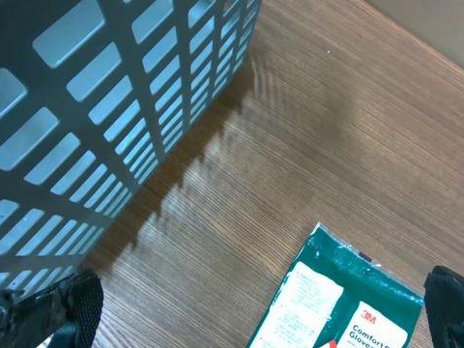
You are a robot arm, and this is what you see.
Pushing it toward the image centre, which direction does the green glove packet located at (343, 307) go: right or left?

left

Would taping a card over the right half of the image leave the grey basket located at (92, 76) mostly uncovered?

yes

